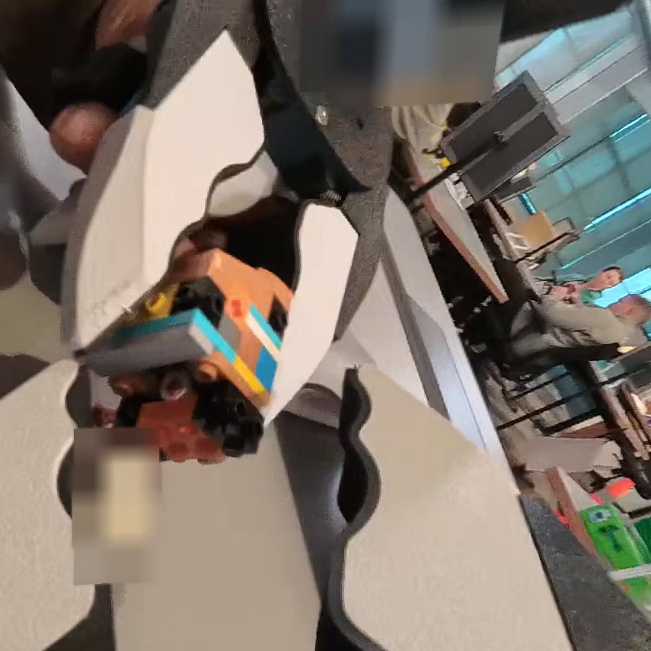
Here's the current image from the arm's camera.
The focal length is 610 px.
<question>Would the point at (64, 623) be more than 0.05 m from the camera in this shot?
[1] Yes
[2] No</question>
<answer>1</answer>
